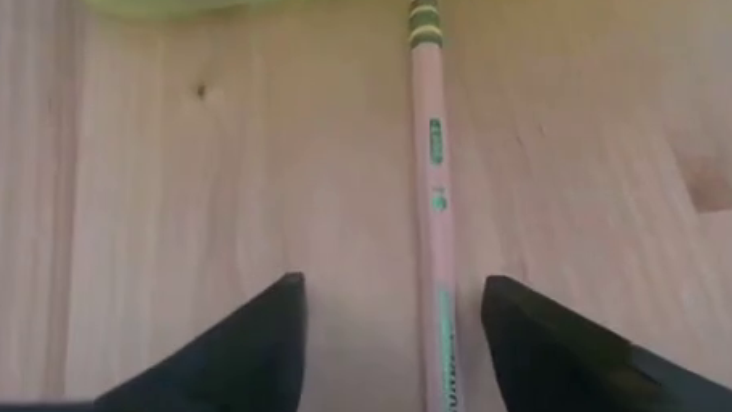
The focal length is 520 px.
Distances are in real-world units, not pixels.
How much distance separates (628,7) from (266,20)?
0.093 meters

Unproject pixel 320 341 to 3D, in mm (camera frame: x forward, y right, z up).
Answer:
(103, -9, -27)

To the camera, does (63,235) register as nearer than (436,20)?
Yes

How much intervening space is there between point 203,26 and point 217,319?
0.239 ft

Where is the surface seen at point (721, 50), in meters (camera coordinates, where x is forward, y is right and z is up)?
(0.134, 0.090, 0.039)

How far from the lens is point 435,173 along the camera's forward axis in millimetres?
117

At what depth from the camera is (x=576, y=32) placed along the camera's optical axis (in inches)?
5.26

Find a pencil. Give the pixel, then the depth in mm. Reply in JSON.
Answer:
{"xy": [436, 237], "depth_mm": 112}

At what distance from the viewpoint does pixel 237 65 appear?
125 mm

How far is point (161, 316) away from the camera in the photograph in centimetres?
10.3

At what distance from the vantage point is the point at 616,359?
0.070 m

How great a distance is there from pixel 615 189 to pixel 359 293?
0.062 m

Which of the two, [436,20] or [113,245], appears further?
[436,20]

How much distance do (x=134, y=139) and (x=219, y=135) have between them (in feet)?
0.064

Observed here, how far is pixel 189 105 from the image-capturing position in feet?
0.397

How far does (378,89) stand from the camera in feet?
0.409

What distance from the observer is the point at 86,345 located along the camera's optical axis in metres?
0.100
